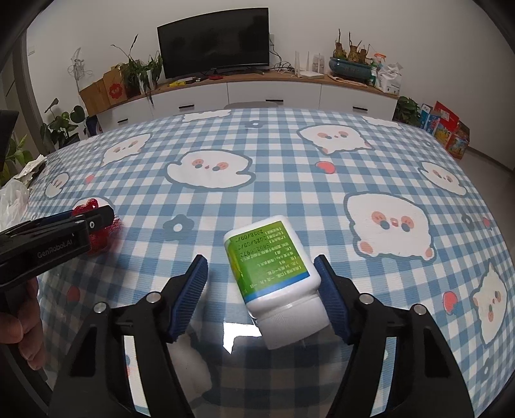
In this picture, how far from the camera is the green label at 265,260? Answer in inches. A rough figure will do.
4 inches.

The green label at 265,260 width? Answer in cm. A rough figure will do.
3 centimeters.

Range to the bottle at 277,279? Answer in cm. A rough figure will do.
9 centimeters.

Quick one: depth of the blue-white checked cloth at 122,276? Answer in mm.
128 millimeters.

